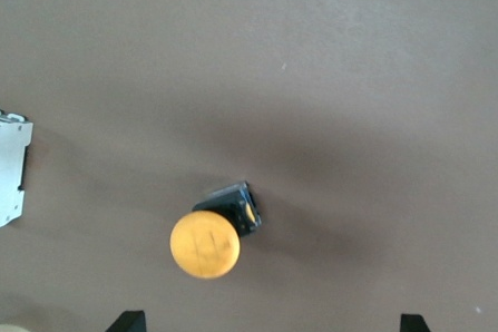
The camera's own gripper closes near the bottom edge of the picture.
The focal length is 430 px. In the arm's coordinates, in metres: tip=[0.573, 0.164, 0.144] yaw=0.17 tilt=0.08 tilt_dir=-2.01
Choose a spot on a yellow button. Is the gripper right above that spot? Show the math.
Yellow button: pixel (206, 242)
Spot straight below the gripper: (298, 212)
Error right in the image ~ -0.046 m
Error up in the image ~ 0.006 m, after correcting for the viewing angle (in raw pixels, the point is below the landing spot)
Image right, in the arm's axes = (cos(yaw), sin(yaw)) = (cos(0.17), sin(0.17)) = (0.986, 0.169)
Image up, in the arm's axes = (-sin(yaw), cos(yaw)) = (-0.169, 0.986)
Move = error right * image right + error up * image up = -0.046 * (0.986, 0.169) + 0.006 * (-0.169, 0.986) = (-0.046, -0.002) m
Goal = tip + move = (0.573, 0.164) + (-0.046, -0.002) = (0.527, 0.162) m
Length of the move = sqrt((-0.046)**2 + (-0.002)**2) = 0.046 m
Lined up (within 0.02 m)? 0.046 >= 0.02, so no
